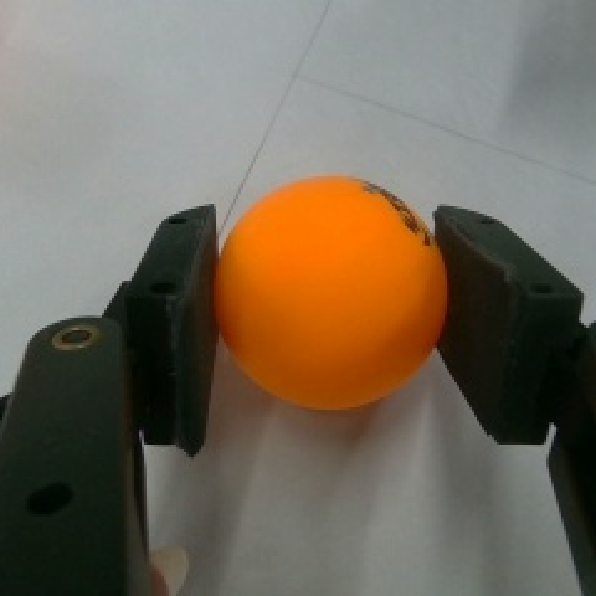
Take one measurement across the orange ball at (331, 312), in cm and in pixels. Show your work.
True size ≈ 3.4 cm
Edge pixels: (331, 177), (331, 408)
Size in pixels = 408 − 177 = 231 px
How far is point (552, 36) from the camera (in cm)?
16.4
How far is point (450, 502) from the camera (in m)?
0.106
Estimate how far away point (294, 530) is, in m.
0.101
